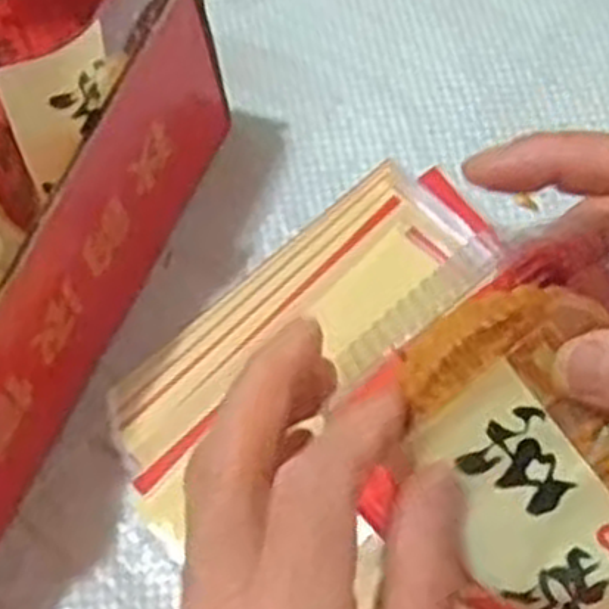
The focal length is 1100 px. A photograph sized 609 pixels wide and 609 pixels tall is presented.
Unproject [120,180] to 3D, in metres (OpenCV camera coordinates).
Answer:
(-0.065, -0.044, 0.398)

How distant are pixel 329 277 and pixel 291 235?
0.036m

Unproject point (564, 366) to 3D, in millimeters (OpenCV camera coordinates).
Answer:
(61, 15, 258)

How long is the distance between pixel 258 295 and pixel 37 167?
0.364ft

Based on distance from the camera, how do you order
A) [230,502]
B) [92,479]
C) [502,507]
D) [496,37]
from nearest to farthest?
1. [230,502]
2. [502,507]
3. [92,479]
4. [496,37]

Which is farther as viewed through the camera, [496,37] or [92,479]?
[496,37]

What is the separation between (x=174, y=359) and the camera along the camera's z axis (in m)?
0.431

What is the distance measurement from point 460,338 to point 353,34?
0.858 ft

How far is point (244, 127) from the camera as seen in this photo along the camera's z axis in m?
0.479

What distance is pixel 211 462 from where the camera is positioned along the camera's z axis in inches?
9.64

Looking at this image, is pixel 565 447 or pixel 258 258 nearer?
pixel 565 447

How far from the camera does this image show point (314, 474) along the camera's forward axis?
0.236 m

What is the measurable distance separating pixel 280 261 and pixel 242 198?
0.036 meters

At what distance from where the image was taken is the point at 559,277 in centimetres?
28.3

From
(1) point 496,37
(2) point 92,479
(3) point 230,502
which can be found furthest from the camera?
(1) point 496,37

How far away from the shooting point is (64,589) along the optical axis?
1.329 feet

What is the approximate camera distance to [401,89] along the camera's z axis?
48.2 cm

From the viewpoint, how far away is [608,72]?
477 mm

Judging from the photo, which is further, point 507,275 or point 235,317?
point 235,317

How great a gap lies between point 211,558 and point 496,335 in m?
0.085

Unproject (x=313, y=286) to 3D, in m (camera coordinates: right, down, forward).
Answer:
(0.004, -0.007, 0.431)

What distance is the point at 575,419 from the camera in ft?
0.882

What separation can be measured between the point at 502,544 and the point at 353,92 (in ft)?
0.868
